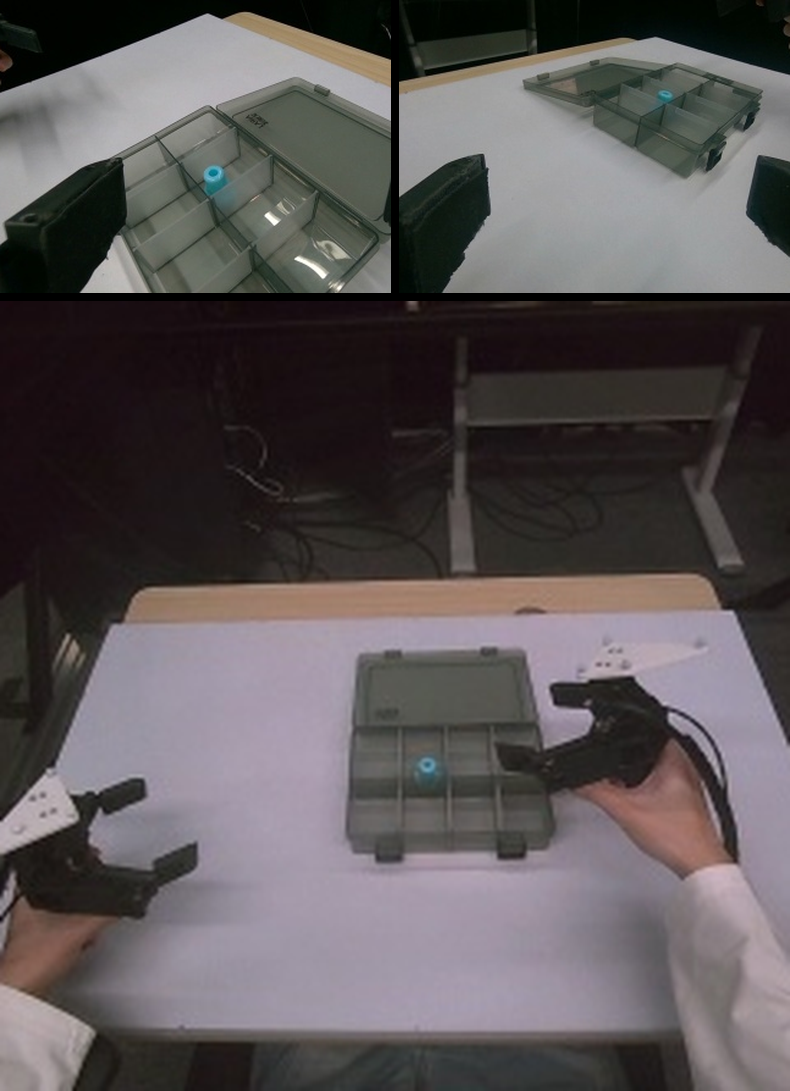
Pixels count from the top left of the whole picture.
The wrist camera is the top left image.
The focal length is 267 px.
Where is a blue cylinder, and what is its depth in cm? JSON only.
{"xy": [215, 178], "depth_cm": 21.6}
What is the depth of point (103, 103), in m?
0.392
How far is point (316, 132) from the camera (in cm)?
28.5
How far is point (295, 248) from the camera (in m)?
0.205
